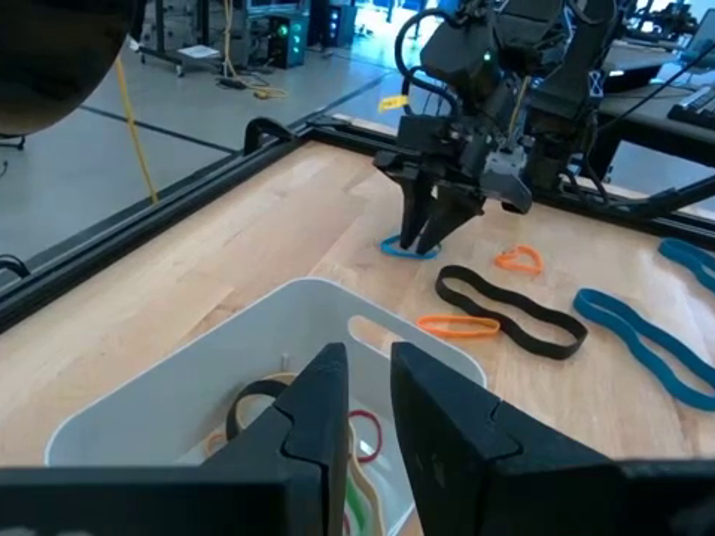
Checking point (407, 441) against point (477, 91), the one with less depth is point (407, 441).
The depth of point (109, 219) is 200.5 cm.
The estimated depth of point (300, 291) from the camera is 31.7 cm.
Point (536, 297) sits 50.5 cm from the camera.
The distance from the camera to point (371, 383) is 32.6 cm.
